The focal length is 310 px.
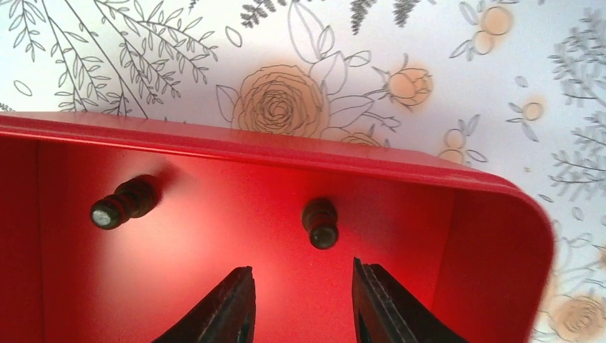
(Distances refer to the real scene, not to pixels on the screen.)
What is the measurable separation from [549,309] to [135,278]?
0.680ft

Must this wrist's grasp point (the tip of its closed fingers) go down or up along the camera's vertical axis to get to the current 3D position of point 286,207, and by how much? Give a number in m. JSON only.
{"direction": "up", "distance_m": 0.019}

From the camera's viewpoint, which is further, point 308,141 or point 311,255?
point 311,255

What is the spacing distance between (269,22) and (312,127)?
46mm

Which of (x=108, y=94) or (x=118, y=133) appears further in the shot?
(x=108, y=94)

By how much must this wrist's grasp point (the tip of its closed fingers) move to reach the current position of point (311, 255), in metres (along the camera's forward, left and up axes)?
(0.048, -0.001, -0.004)

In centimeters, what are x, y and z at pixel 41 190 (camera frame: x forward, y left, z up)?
(13.2, 11.4, -0.7)

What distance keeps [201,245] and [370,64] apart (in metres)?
0.110

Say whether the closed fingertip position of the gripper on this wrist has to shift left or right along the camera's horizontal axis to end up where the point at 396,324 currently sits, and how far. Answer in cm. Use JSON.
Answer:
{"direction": "right", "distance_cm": 1.7}

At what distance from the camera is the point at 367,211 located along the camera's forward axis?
0.458ft

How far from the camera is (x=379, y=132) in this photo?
5.33 inches

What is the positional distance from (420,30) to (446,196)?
7.3cm

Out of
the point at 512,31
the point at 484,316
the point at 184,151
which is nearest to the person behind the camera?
the point at 184,151

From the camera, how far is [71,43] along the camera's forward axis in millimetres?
123

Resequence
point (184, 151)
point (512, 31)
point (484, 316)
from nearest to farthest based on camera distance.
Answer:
point (184, 151)
point (484, 316)
point (512, 31)

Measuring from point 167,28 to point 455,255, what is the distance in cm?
15.4

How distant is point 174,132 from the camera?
0.091 meters

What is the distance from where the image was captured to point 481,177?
8.2 centimetres

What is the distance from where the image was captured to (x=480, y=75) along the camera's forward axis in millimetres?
132

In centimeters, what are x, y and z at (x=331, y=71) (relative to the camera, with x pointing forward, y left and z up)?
(12.9, -1.2, 4.4)

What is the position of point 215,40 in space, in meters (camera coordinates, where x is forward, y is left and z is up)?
(0.125, 0.036, 0.055)

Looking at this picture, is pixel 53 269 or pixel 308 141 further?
pixel 53 269

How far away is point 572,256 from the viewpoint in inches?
5.95

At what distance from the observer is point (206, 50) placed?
12.6cm

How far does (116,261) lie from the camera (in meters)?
0.141

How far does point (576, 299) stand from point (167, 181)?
0.210m

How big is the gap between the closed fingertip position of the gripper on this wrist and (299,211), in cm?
4.7
